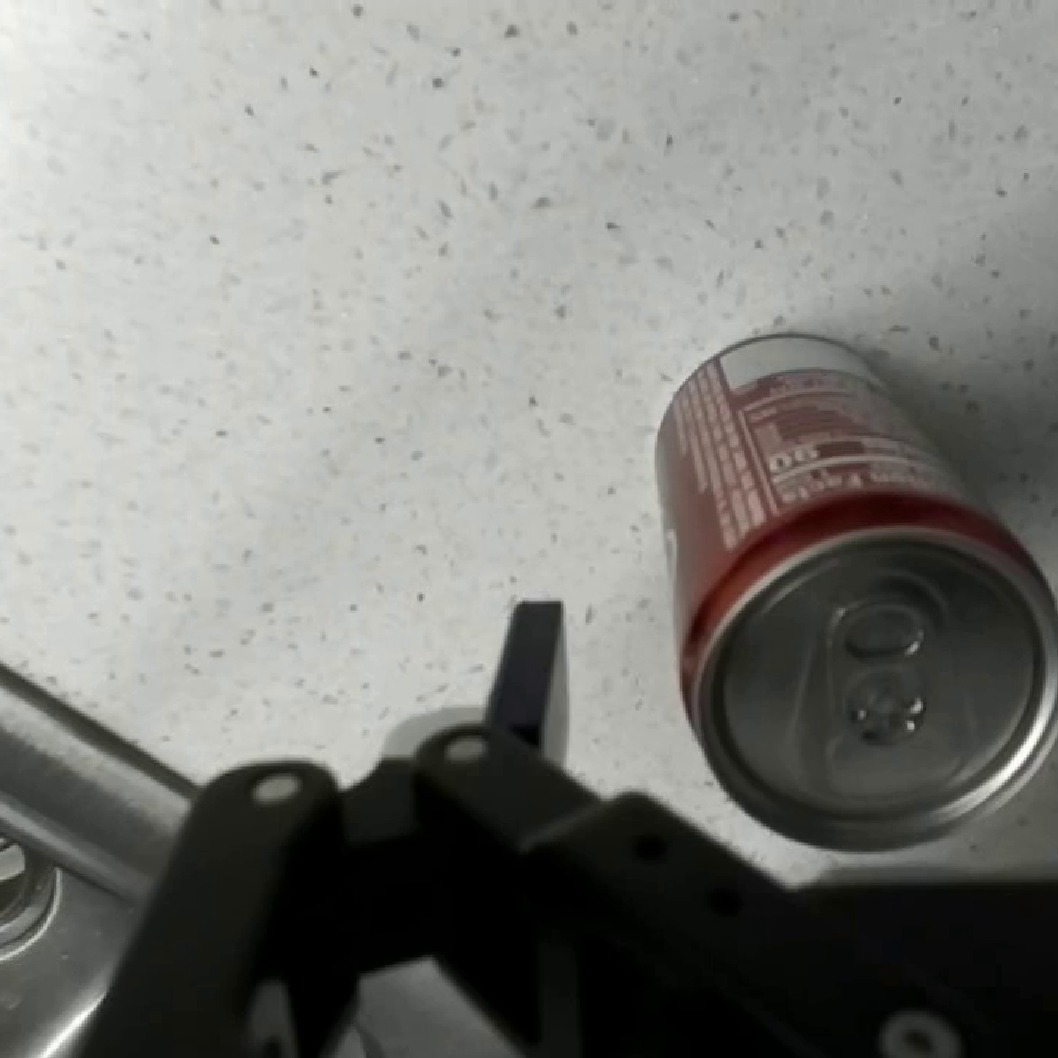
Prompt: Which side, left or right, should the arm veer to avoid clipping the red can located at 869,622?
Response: left

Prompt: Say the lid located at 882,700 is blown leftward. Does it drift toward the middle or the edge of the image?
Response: the middle

